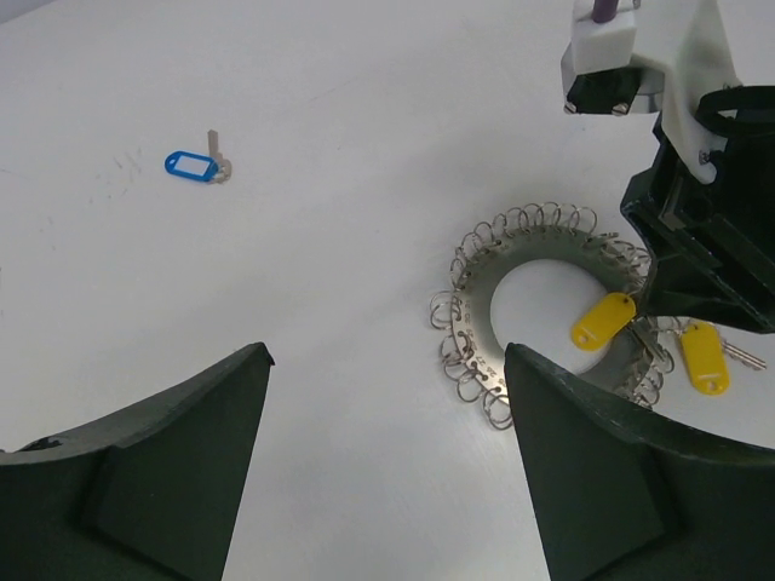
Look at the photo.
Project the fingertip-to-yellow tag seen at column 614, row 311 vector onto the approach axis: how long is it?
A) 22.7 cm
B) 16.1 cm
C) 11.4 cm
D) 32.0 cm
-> C
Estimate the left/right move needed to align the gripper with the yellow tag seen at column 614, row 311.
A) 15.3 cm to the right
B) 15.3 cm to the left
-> A
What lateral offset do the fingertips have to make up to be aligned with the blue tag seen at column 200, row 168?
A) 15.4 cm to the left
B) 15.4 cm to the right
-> A
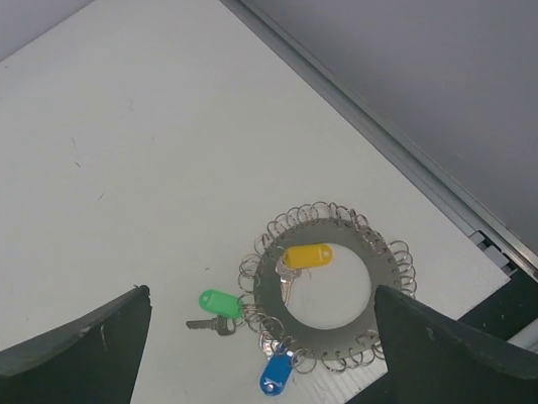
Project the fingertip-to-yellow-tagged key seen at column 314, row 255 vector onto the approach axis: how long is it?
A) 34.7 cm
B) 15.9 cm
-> B
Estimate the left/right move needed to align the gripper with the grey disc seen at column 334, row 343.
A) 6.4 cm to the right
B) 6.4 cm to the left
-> A
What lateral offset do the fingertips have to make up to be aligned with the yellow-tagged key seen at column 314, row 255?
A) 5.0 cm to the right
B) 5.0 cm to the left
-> A
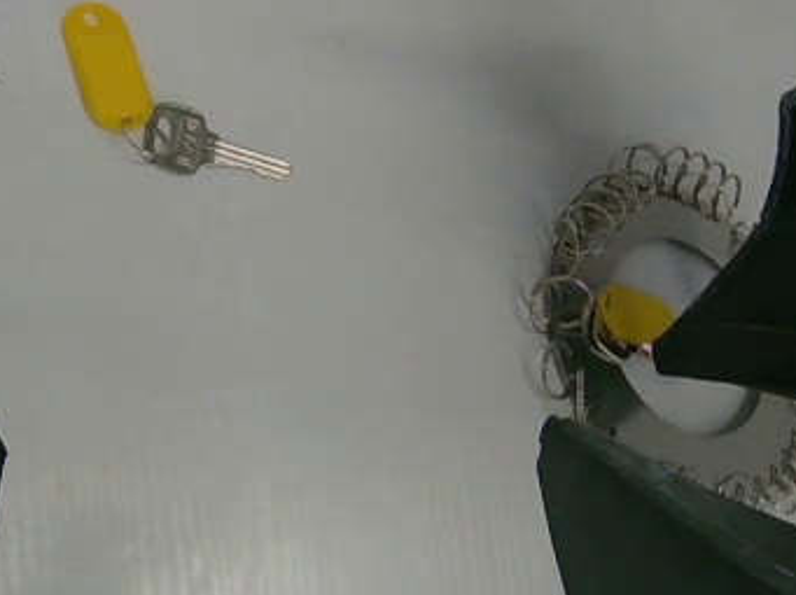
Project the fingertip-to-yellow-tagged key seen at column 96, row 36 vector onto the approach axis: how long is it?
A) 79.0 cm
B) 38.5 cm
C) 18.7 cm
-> C
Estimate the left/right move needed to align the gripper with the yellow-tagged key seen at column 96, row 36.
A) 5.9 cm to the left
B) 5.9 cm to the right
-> A
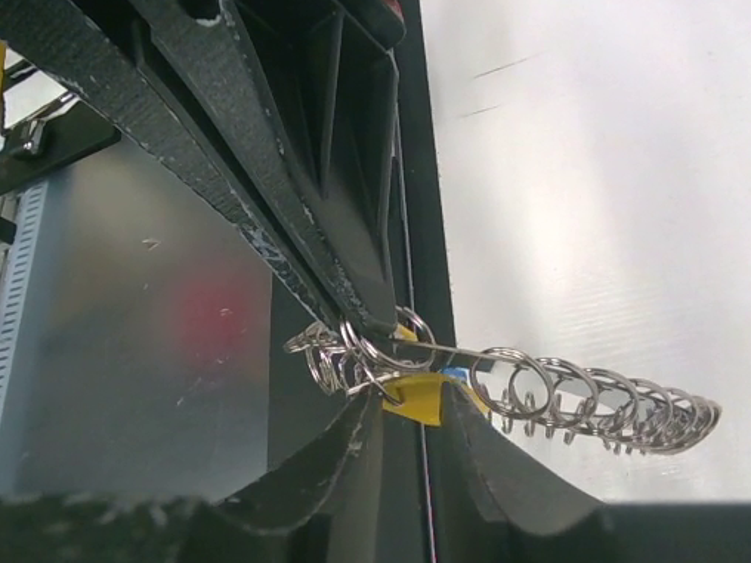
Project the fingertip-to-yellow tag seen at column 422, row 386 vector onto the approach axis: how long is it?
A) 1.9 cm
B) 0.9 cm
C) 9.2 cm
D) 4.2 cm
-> B
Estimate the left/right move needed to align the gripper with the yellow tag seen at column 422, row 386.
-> 0.3 cm to the right.
